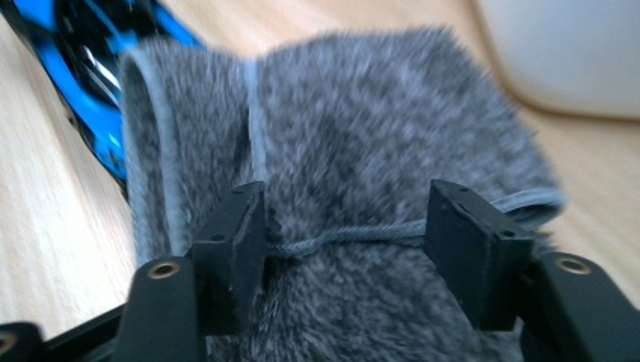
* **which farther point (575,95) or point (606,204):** Point (575,95).
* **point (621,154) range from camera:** 178 millimeters.
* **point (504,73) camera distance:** 205 millimeters.
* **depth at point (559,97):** 194 millimeters.
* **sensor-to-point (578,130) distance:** 187 millimeters.
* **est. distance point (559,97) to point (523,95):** 19 millimeters.
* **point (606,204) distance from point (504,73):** 94 millimeters.
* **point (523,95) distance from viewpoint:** 199 millimeters.
